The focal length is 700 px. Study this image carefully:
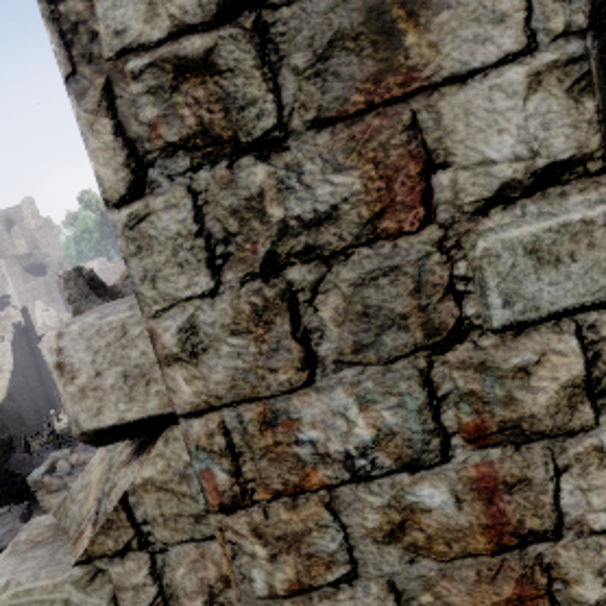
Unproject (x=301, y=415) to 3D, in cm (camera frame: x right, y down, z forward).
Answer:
(-1, 34, 208)

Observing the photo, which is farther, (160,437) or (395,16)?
(160,437)

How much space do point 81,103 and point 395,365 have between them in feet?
3.71

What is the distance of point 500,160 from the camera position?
2.01m

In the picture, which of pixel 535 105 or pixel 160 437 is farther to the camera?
pixel 160 437

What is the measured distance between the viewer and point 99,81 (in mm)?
1957

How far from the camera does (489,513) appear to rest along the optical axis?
83.7 inches

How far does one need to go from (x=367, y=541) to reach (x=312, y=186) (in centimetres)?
107

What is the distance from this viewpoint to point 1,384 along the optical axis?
35517 mm

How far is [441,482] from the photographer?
2.11m

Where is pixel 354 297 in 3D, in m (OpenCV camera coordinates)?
(0.13, 0.00, 2.04)

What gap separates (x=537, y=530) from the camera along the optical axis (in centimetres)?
213

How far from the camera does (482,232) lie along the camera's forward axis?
202cm

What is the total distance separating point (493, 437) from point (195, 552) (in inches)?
45.5

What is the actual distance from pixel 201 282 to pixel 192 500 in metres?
0.90

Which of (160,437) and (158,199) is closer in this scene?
(158,199)

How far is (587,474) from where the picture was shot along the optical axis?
211 centimetres

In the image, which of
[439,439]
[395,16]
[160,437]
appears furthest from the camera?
[160,437]

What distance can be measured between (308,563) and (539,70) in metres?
1.48

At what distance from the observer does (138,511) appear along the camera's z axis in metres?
2.47

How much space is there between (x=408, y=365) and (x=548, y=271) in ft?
1.38

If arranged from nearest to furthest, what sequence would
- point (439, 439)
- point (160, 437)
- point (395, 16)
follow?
point (395, 16) < point (439, 439) < point (160, 437)

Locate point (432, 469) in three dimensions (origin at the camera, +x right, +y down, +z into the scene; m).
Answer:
(0.38, 0.50, 2.11)
